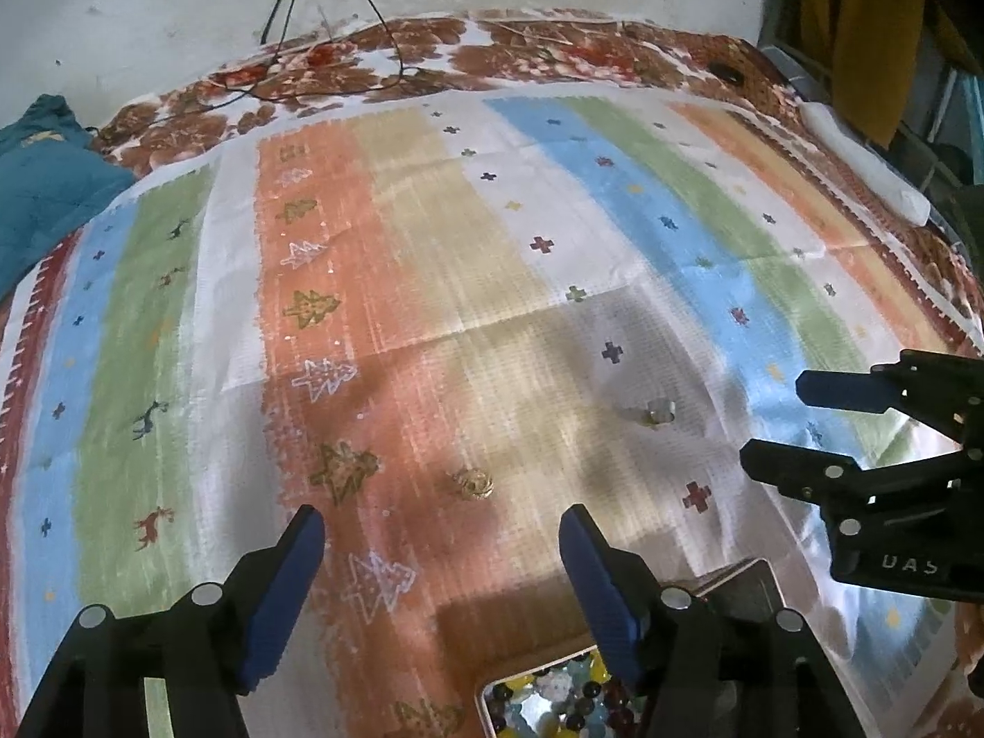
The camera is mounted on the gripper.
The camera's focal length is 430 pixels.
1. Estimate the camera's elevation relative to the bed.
0.227 metres
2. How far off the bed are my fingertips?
0.096 metres
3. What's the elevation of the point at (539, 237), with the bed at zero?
0.000 metres
